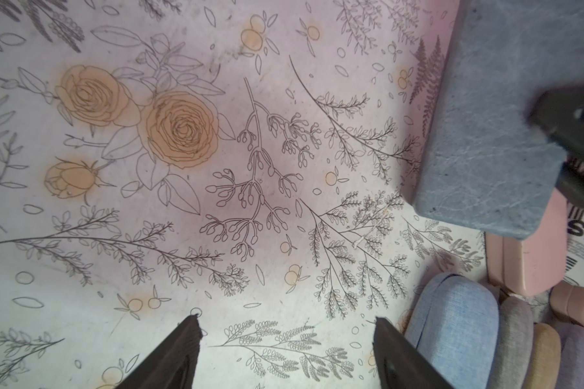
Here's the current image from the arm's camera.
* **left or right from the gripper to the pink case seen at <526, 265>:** right
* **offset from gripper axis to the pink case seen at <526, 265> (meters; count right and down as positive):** 0.202, 0.044
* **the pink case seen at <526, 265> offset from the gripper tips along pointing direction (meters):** 0.082
